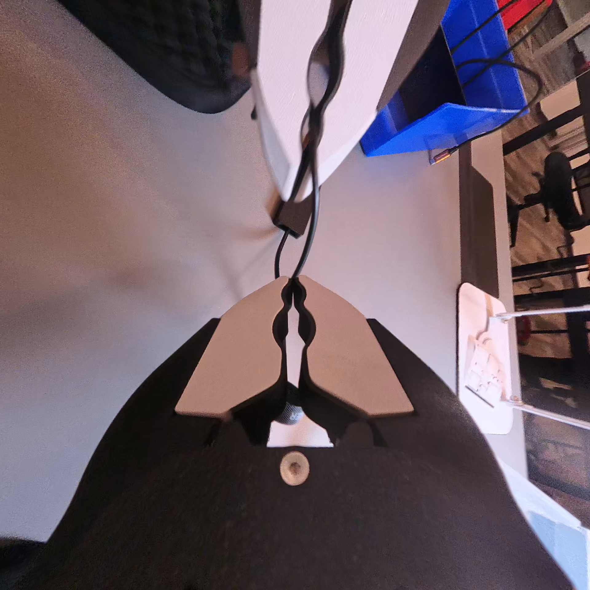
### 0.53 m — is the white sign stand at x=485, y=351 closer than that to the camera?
Yes

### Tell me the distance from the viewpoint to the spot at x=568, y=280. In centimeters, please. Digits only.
329.7

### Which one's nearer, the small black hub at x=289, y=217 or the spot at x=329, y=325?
spot at x=329, y=325

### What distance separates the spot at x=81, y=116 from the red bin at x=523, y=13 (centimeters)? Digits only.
88.5

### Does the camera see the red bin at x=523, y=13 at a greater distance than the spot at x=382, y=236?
Yes

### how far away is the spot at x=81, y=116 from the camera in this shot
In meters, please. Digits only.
0.172

